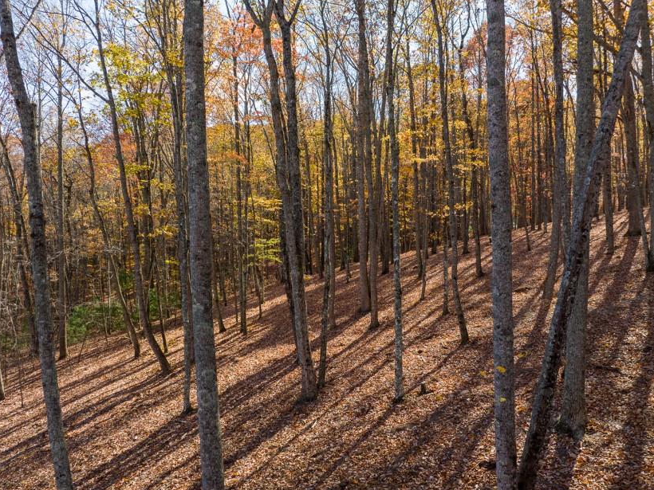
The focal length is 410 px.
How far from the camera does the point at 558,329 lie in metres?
3.90

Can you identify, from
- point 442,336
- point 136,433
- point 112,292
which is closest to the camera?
point 136,433

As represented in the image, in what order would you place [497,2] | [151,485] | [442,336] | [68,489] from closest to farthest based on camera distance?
[497,2], [68,489], [151,485], [442,336]

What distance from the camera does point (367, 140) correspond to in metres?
12.9

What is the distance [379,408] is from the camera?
784cm

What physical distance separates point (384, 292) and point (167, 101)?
403 inches

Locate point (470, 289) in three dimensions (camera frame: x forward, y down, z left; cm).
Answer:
(1410, 153, -490)

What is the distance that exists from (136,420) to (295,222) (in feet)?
19.6

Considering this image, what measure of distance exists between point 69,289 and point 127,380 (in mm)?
17138

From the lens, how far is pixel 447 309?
12231 mm

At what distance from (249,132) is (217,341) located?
768cm

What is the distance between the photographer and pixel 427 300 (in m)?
14.0

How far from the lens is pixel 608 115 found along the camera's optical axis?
3.75 meters

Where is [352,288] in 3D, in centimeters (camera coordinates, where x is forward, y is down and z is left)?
(1851, 193, -113)

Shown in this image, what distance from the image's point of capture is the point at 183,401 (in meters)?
9.98

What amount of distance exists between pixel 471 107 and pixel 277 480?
20012 mm

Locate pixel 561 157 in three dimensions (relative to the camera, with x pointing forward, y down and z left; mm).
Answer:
(9617, -2045, -5478)

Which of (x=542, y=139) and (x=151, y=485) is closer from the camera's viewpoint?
(x=151, y=485)

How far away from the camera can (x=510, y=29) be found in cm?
1781

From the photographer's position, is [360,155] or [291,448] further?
[360,155]

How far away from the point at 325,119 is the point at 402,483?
7228mm

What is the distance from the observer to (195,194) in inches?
162
